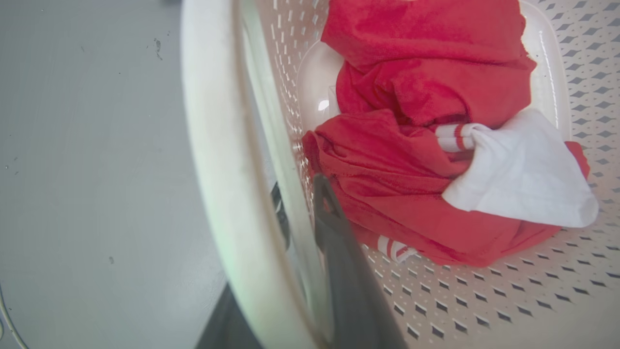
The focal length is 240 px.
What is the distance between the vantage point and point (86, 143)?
0.228m

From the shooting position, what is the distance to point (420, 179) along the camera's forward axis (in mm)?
190

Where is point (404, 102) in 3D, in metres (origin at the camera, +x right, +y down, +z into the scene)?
(0.076, -0.052, 0.189)

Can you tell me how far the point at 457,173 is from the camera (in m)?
0.179

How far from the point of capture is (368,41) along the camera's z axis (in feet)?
0.591

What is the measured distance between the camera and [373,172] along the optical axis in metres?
0.185

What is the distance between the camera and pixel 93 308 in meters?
0.227

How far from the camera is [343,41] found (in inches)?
7.08

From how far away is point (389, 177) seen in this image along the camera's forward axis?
0.188 metres

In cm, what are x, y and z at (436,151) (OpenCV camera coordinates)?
(9.6, -1.2, 17.7)

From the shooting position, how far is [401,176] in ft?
0.626
